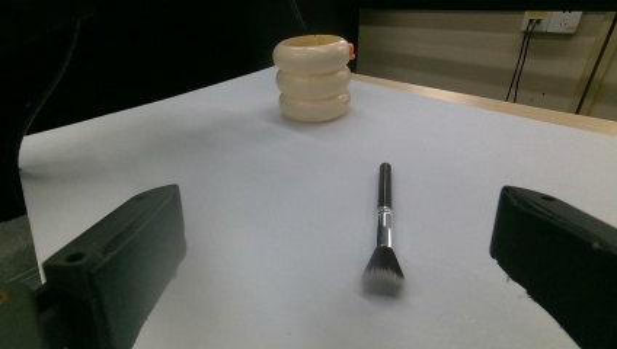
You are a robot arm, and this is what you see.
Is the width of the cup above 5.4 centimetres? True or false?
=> true
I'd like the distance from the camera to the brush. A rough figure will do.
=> The depth is 24 centimetres.
